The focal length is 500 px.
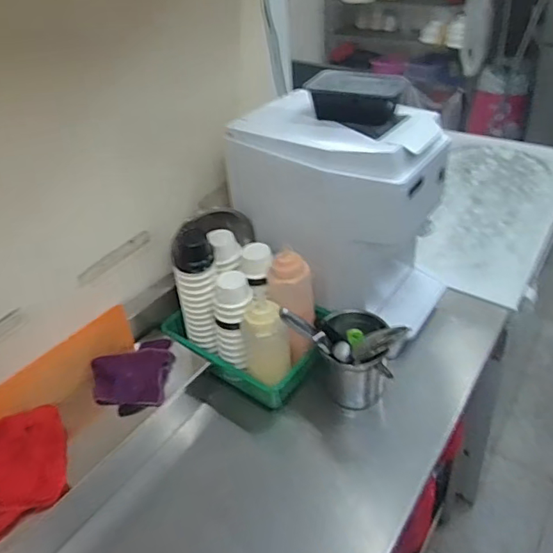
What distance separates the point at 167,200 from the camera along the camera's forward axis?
1001mm

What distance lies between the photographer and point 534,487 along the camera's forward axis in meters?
1.49

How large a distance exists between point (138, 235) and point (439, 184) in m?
0.59

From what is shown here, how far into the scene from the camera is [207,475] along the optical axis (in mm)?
913

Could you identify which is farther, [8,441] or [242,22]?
[242,22]

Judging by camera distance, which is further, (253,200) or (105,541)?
(253,200)

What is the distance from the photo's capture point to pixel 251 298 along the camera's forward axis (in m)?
0.91

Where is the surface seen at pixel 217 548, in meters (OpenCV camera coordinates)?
(-0.091, 0.425, 0.872)

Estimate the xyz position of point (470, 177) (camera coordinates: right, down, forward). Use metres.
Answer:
(0.643, -0.332, 1.589)

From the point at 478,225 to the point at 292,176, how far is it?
722 mm

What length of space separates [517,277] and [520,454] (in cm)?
83.9

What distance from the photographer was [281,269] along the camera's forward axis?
90.6cm

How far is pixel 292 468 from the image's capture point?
3.002 feet

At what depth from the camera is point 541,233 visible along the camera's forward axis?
1.39 m

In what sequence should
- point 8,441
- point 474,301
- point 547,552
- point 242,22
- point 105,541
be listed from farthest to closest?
point 547,552 → point 474,301 → point 242,22 → point 105,541 → point 8,441

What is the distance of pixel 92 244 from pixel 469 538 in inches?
51.77

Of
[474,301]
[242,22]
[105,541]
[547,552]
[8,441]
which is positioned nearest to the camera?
[8,441]

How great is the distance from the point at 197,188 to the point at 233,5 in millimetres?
384

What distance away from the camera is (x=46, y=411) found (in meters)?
0.84

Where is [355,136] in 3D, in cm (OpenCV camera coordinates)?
(14.1, -25.2, 85.2)

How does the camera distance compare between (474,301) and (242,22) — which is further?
(474,301)

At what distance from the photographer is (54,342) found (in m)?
0.88

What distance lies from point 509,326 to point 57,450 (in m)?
0.94
